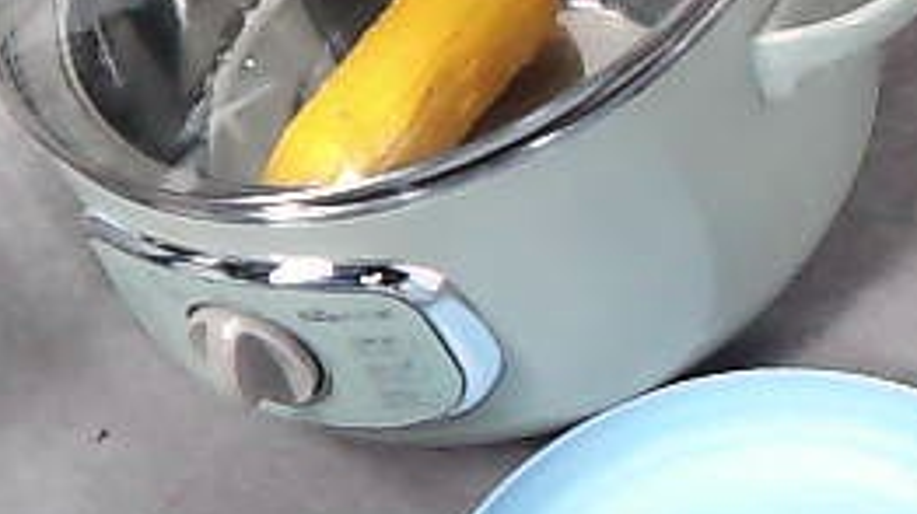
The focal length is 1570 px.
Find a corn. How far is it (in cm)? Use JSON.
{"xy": [470, 15], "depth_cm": 46.3}
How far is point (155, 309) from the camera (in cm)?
44.8
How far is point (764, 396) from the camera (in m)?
0.446
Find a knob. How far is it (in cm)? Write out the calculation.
Pixel: (250, 358)
Endpoints: (186, 333), (322, 388)
Size in pixels = sqrt((322 - 186)**2 + (388 - 333)**2) = 147 px
Physical size ~ 4.2 cm
Depth = focal length * physical size / size in pixels = 1570 * 4.2 / 147 = 44.9 cm
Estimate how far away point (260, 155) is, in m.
0.508
